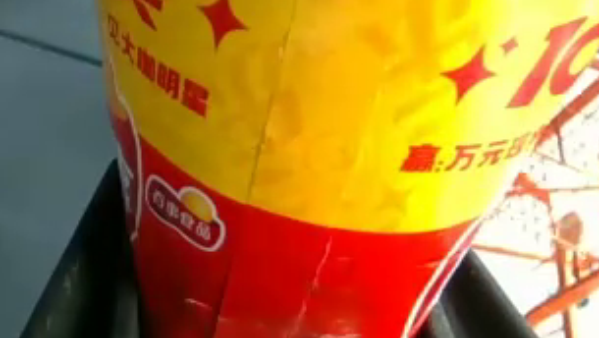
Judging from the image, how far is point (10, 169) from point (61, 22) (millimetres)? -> Approx. 124 mm.
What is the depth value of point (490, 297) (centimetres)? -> Approx. 8.9 cm.
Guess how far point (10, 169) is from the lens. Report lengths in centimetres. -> Approx. 29.3 cm.
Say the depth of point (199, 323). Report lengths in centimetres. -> Approx. 7.5 cm.
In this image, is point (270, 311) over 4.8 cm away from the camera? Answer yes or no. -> Yes.
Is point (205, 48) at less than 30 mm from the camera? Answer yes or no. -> No.
